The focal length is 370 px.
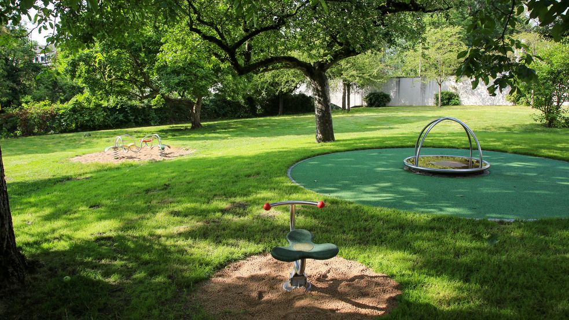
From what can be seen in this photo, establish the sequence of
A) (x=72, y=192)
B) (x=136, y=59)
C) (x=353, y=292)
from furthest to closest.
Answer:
(x=136, y=59)
(x=72, y=192)
(x=353, y=292)

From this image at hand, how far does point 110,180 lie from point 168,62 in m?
8.27

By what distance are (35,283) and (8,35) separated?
4191 millimetres

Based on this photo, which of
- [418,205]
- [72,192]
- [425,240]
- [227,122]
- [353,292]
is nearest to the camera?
[353,292]

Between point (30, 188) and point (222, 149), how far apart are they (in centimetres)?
585

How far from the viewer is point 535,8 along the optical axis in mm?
2488

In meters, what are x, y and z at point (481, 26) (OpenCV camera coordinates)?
(1.59, -1.07, 2.98)

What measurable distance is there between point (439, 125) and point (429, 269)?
15.8 m

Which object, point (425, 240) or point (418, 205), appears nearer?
point (425, 240)

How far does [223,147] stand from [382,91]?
25645 mm

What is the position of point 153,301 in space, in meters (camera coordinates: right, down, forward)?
(-1.06, 1.14, 2.98)

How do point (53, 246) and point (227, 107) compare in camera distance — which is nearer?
point (53, 246)

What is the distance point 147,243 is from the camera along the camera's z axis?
163 inches

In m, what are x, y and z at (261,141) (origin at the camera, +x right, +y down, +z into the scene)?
(-0.86, -0.70, 14.06)

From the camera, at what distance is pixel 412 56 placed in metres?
32.1

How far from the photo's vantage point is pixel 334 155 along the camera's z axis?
9172 millimetres

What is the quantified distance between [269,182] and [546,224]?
409 centimetres

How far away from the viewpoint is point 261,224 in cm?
464

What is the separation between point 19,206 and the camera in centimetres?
599

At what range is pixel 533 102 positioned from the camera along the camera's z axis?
15.9m

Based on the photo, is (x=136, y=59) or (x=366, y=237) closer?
(x=366, y=237)

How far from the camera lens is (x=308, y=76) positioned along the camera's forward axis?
11383 mm

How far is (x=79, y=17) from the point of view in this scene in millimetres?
5352
